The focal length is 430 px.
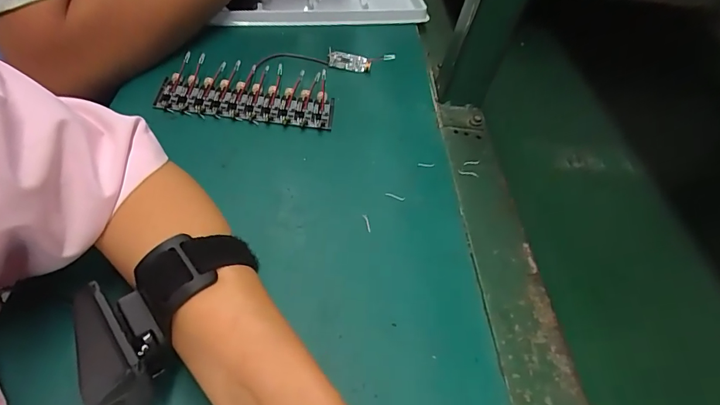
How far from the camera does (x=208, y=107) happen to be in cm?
38.1

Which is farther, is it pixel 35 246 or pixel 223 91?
pixel 223 91

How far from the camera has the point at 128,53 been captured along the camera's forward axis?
0.38 m

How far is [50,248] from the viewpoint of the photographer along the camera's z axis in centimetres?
20.6

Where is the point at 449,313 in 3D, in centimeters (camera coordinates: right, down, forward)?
(5.8, 7.3, 29.6)

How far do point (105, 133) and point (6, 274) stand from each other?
11.3cm

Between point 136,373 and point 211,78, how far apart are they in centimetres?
29.1

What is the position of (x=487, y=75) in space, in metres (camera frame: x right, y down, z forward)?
(0.120, -0.122, 0.428)

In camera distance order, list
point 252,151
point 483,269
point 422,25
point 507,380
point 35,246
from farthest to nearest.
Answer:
point 422,25
point 252,151
point 483,269
point 507,380
point 35,246

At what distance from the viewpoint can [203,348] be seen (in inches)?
7.29

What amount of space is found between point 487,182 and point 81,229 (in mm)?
311

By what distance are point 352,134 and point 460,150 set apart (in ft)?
0.33

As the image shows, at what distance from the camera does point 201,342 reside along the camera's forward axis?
0.19m

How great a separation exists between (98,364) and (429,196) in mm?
254

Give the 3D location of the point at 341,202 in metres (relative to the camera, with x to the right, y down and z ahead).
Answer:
(-0.016, -0.001, 0.342)

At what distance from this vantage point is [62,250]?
207mm

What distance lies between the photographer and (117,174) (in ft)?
0.74

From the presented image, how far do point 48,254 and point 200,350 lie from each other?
0.363 feet

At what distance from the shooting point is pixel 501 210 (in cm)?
36.5

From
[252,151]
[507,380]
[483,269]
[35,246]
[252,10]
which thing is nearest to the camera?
[35,246]

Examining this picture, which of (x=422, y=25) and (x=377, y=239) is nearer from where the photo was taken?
(x=377, y=239)

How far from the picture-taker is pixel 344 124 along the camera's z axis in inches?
15.69

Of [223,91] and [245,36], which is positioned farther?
[245,36]
